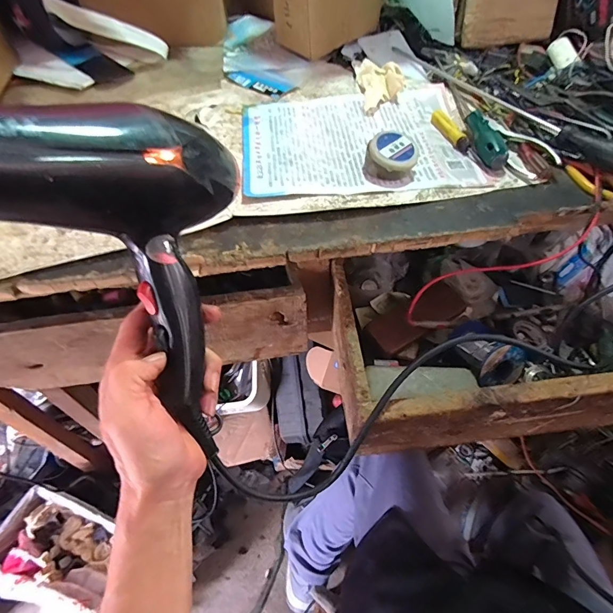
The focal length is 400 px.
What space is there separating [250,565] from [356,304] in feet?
2.474

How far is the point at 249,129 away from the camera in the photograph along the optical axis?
518mm

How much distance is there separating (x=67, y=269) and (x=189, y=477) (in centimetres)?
23.7

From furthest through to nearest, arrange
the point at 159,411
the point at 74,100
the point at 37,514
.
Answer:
the point at 37,514 > the point at 74,100 > the point at 159,411

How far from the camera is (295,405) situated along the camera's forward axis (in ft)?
2.789

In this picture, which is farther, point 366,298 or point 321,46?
point 321,46

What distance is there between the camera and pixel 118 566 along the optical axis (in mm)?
261

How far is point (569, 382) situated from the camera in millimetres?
392

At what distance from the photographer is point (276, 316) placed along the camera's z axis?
0.481 m

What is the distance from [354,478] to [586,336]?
0.406 metres

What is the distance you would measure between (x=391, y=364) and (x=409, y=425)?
0.313ft

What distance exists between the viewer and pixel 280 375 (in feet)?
2.844

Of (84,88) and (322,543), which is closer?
(84,88)

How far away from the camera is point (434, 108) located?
535 millimetres

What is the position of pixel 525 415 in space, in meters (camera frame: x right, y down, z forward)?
(0.230, 0.115, 0.419)

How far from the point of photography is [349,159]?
48.0 centimetres

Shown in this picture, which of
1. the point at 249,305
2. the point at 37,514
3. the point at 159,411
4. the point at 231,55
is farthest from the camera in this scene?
the point at 37,514

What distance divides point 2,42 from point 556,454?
1.280 meters

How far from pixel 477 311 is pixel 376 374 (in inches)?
7.72

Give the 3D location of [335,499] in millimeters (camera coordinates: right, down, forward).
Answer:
(51, 337, 696)

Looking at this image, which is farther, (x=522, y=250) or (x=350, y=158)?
(x=522, y=250)

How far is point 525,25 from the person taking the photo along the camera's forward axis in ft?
1.927

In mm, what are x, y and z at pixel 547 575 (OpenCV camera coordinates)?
(305, 341, 506)
